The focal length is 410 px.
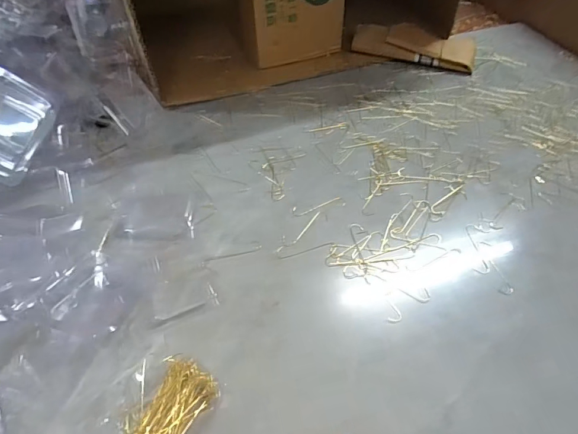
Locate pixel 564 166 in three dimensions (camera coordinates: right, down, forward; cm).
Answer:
(35.4, -6.5, 52.8)

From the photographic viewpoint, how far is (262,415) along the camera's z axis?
0.328m

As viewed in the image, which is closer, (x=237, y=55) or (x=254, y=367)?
(x=254, y=367)

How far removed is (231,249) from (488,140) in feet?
1.268

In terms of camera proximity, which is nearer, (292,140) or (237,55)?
(292,140)

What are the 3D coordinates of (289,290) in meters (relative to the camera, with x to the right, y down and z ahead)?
(0.000, 0.072, 0.402)

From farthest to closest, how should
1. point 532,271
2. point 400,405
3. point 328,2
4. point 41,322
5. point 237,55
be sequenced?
point 237,55, point 328,2, point 532,271, point 41,322, point 400,405

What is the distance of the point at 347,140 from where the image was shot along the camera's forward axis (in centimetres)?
55.6

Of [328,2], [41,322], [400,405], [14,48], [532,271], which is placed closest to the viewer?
[400,405]

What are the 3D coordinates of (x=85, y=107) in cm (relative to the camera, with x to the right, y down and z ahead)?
(-26.5, -14.3, 53.5)

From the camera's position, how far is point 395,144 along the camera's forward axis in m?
0.554

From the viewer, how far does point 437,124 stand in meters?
0.581

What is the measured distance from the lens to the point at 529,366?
0.360 metres

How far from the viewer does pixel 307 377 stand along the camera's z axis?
349 mm

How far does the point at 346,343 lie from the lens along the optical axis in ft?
1.207

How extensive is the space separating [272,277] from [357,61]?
0.448 metres

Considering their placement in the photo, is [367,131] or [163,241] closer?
[163,241]

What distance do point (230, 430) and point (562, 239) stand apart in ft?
1.299

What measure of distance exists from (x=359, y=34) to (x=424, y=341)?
53.3cm

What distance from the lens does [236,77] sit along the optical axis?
2.140ft

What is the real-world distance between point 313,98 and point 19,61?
0.396 meters

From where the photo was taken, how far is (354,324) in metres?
0.379

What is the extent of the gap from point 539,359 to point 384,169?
0.264m
